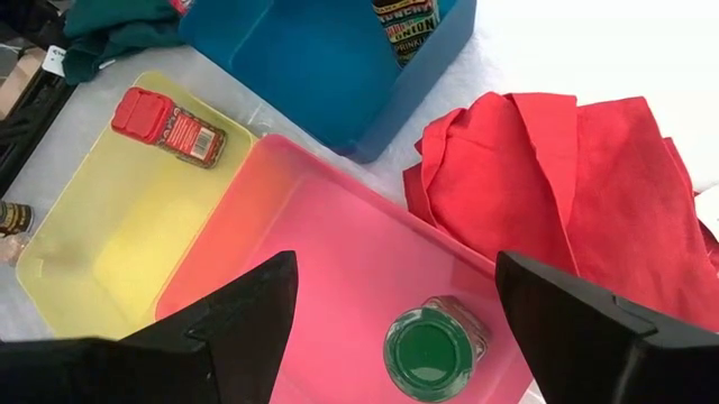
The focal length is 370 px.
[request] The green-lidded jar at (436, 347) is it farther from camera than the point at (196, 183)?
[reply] no
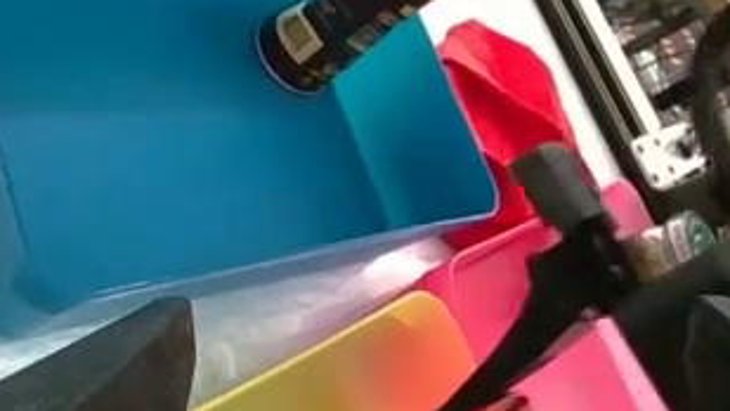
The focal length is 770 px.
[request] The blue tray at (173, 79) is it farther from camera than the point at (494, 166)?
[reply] no
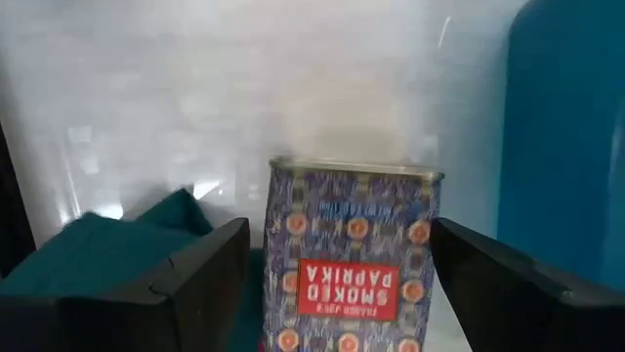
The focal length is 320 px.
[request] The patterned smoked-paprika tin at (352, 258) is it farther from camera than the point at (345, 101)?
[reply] no
